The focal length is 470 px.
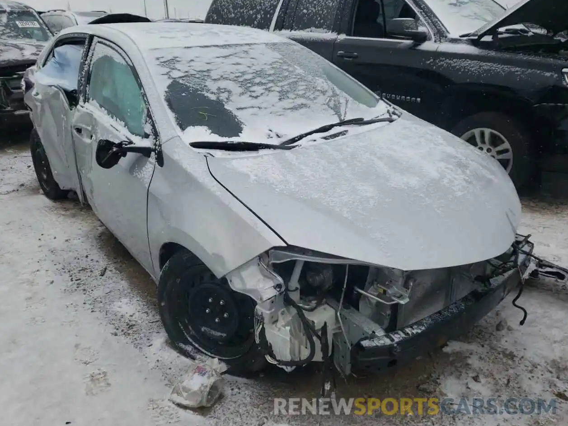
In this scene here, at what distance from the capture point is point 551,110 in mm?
3876

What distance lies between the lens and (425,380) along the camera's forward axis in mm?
2428

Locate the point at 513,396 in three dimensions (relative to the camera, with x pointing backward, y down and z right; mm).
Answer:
(-2312, 900, 1125)

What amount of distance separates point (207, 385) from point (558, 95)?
139 inches

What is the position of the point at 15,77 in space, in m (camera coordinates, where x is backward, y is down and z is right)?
(-6.15, -1.77, -3.51)

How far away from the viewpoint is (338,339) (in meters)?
2.08

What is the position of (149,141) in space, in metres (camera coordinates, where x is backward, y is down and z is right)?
(-2.50, -0.38, -0.71)

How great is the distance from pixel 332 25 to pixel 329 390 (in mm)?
4060

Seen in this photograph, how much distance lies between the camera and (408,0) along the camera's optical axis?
182 inches

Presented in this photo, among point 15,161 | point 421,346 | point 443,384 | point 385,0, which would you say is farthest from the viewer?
point 15,161

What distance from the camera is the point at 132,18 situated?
3.74 meters

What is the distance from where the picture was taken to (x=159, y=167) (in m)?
2.43

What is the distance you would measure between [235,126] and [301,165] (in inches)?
18.6

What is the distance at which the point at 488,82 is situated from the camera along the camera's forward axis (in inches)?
163

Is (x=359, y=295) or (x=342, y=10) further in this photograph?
(x=342, y=10)

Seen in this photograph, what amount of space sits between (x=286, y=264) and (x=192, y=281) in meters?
0.53

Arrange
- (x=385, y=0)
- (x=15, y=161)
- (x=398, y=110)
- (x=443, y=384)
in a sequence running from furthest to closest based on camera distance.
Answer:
(x=15, y=161)
(x=385, y=0)
(x=398, y=110)
(x=443, y=384)

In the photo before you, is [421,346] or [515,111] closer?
[421,346]

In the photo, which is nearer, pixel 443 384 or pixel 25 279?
pixel 443 384

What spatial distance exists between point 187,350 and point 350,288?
95cm

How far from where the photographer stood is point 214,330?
7.75ft

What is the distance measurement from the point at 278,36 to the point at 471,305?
8.04ft

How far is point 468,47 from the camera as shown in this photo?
4.27m
